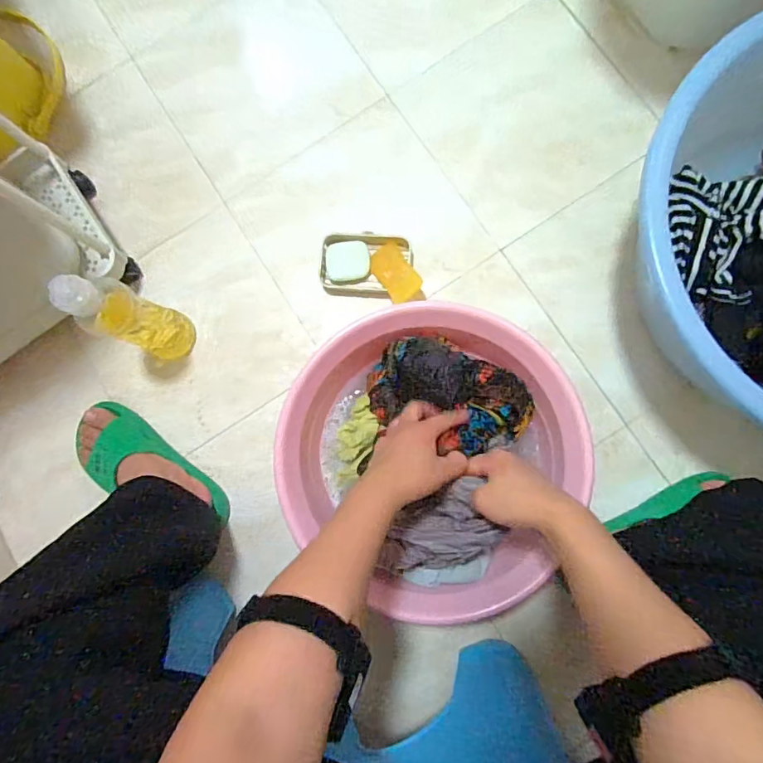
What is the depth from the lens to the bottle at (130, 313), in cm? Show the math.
Opposite edges: (51, 281), (194, 346)
True span across the line of sight ≈ 19.9 cm
Span in the image = sqrt((194 - 51)^2 + (346 - 281)^2) = 157 px
Focal length ≈ 490 px
Distance from the camera = focal length * true span / span in the image = 490 * 19.9 / 157 = 62.1 cm
